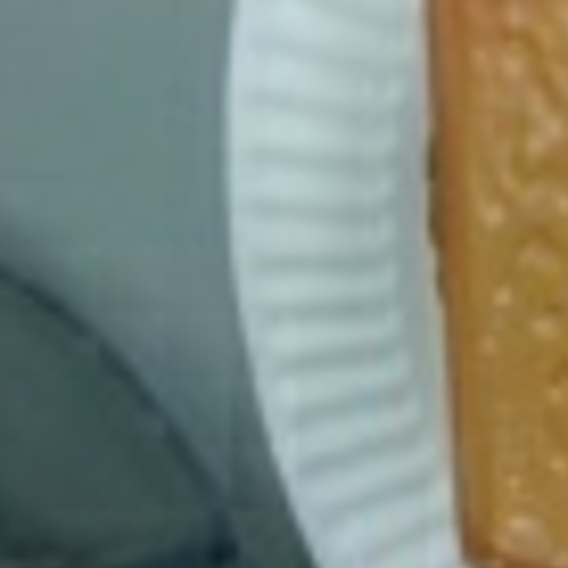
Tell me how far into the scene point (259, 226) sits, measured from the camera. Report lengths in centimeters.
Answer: Close to 21.2 centimeters.
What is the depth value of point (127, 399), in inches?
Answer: The camera is 11.0 inches from point (127, 399).
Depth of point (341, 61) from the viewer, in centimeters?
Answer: It's 19.8 centimeters away.
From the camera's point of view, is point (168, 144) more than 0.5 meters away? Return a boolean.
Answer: False
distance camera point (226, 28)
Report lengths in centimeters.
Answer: Depth: 23.7 centimeters.
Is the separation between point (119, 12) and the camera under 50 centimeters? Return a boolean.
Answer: True
